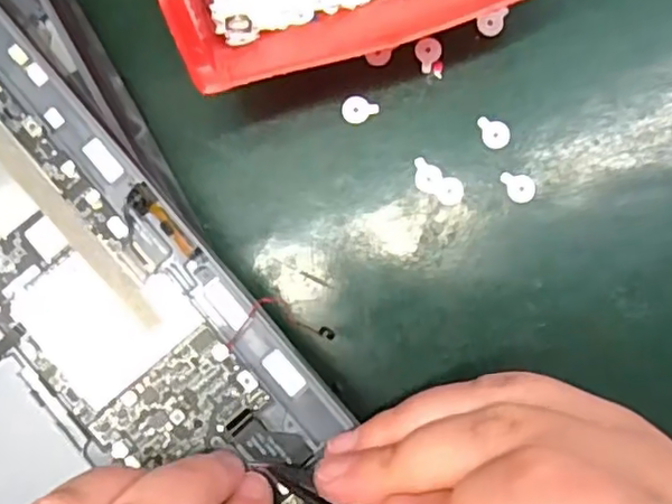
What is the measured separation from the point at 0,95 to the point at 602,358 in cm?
20.6

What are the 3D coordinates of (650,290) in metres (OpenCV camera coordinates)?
(0.106, 0.013, 0.233)

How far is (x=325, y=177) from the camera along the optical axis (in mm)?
238

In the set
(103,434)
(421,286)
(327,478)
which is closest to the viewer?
(327,478)

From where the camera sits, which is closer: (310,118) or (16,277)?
(16,277)

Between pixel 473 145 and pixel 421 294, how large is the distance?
0.179ft

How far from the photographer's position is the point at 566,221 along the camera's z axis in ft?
0.765

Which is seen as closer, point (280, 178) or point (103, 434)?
point (103, 434)

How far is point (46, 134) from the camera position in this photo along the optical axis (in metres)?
0.199

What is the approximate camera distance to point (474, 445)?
157 mm

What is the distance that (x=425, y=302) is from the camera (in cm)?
23.5

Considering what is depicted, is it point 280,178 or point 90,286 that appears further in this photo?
point 280,178

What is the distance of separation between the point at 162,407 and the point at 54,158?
0.078m

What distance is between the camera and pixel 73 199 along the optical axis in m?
0.197

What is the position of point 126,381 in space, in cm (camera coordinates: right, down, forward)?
(-6.0, 3.7, 19.6)

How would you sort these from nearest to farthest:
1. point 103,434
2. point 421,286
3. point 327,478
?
point 327,478 < point 103,434 < point 421,286

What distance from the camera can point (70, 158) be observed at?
0.655ft

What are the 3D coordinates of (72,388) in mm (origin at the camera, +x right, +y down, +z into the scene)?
(-75, 39, 195)

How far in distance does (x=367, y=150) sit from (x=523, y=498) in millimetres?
136

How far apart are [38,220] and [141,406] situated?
0.061 meters

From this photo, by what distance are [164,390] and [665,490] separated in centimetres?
12.9

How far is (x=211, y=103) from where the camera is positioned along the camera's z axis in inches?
9.30

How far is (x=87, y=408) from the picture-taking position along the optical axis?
195 mm
